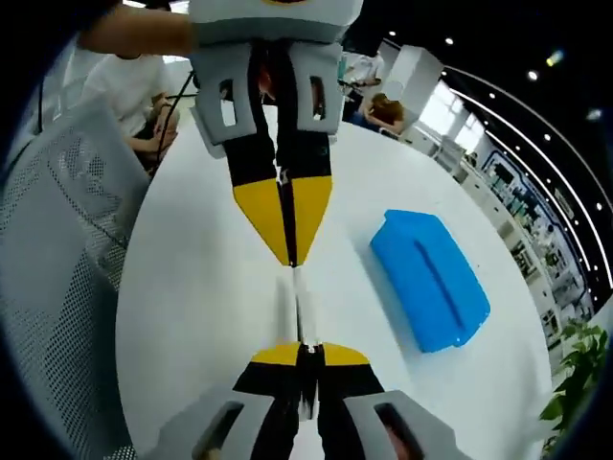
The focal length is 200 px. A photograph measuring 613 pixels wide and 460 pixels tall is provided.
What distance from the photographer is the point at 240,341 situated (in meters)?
0.133

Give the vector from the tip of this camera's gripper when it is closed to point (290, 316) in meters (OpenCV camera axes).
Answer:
(-0.019, -0.001, 0.033)

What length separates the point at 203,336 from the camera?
0.410ft

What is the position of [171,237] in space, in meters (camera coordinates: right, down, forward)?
(-0.135, -0.006, 0.166)

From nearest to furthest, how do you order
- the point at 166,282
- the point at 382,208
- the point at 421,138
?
the point at 166,282, the point at 382,208, the point at 421,138

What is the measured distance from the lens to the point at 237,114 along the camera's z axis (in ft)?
0.245

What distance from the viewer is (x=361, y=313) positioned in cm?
18.1

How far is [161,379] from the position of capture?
0.090 metres

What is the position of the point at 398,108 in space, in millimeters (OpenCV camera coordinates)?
(945, -1416, 1635)

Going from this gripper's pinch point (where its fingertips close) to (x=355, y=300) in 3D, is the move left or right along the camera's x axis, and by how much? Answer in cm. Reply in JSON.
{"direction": "right", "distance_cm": 4.1}

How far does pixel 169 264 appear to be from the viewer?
0.488ft

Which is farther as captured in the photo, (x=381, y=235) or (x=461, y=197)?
(x=461, y=197)

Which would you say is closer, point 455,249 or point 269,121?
point 455,249

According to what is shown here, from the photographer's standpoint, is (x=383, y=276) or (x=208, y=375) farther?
(x=383, y=276)

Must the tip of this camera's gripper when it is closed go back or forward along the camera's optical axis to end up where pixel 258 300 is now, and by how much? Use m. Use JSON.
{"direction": "forward", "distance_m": 0.034}

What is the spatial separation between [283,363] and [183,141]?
0.379 m

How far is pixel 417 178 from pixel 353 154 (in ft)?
0.718

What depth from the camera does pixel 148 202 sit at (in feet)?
0.589

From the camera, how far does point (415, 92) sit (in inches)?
103.28

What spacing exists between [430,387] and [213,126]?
275 mm

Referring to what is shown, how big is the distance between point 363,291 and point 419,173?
0.533 m

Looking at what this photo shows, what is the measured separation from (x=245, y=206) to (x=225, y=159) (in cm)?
23.6

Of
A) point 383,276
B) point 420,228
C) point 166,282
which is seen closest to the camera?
point 166,282

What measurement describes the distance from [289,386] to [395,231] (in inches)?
7.53

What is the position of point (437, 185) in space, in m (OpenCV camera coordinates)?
(0.428, -0.193, 0.560)

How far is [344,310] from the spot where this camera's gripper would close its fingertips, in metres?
0.060

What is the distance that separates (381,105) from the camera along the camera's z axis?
1.702m
